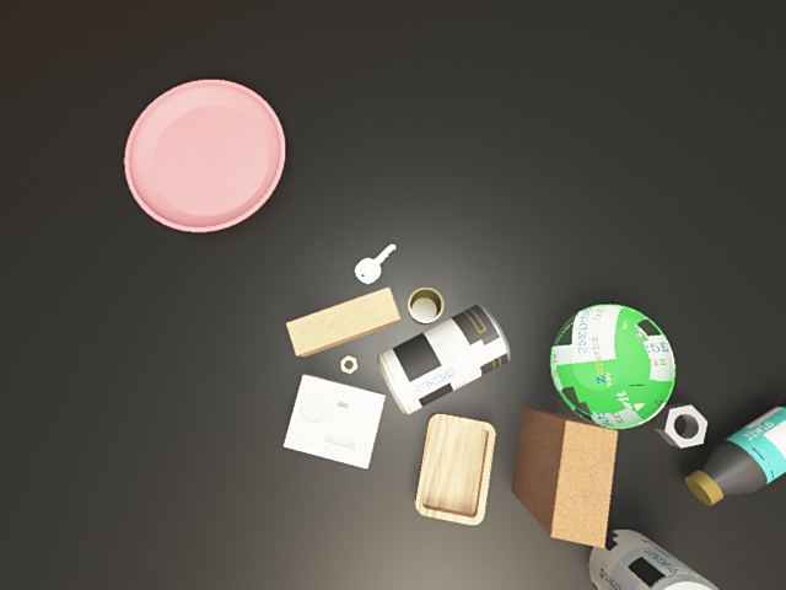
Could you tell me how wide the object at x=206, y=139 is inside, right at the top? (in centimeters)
around 17.6 cm
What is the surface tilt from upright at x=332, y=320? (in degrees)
around 90°
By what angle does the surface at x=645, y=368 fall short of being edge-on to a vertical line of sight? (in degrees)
around 49°
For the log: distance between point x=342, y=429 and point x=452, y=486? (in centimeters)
around 12.9 cm
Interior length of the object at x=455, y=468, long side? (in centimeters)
around 8.7 cm
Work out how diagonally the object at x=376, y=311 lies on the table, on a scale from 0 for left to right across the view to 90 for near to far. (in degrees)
around 19°
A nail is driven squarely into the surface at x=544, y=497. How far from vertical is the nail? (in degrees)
around 90°
